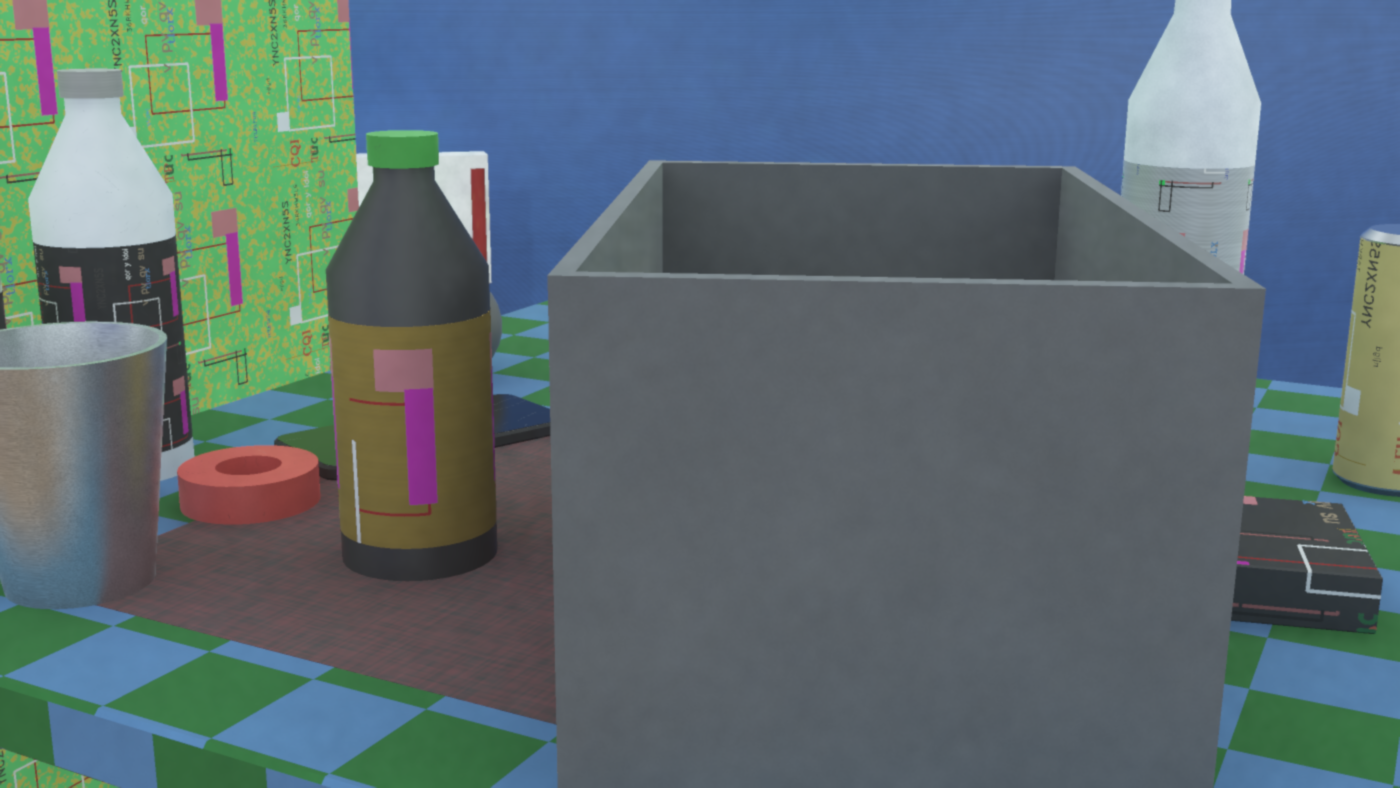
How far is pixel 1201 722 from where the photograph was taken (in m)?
0.451

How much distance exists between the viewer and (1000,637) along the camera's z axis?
0.448m

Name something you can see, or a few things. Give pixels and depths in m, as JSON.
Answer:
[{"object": "cup", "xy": [79, 461], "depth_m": 0.602}, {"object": "box", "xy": [1304, 568], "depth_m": 0.608}]

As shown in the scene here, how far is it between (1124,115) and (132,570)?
3.299 metres

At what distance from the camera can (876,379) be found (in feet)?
1.410

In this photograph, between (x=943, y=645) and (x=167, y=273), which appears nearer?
(x=943, y=645)

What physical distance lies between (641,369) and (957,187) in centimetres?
31.7

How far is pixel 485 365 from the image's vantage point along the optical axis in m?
0.655

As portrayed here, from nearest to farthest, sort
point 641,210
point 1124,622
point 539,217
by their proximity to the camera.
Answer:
point 1124,622
point 641,210
point 539,217

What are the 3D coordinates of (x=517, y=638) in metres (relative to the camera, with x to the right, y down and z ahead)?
(-0.072, 0.097, 0.597)

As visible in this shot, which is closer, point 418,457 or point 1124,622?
point 1124,622

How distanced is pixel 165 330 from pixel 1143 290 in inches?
20.99

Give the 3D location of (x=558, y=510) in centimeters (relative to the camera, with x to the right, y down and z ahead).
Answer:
(-4.2, 3.4, 44.6)

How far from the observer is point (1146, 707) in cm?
45.1

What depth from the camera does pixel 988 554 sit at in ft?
1.448

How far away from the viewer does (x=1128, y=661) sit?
0.447 meters

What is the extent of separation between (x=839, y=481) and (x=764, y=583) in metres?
0.039

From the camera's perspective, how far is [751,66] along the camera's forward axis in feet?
10.993
